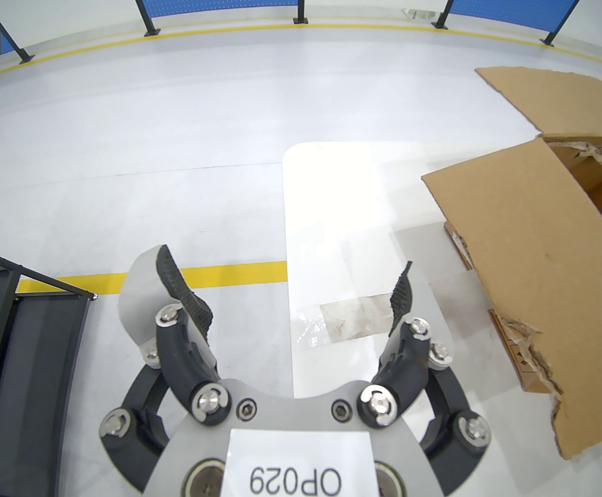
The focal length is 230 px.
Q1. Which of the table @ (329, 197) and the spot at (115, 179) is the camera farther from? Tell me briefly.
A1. I'd go with the spot at (115, 179).

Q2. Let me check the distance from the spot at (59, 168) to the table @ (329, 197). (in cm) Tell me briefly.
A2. They're about 159.1 cm apart.

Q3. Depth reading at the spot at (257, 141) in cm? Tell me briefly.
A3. 132.9 cm, roughly.

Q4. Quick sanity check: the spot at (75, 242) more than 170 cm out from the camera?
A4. nope

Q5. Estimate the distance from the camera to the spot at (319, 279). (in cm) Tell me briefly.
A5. Somewhere near 76.6 cm.

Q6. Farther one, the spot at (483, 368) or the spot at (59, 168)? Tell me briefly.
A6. That's the spot at (59, 168).

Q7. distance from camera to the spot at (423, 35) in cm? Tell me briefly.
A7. It's 202.9 cm away.

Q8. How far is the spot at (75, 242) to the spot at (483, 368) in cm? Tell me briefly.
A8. I get 170.8 cm.

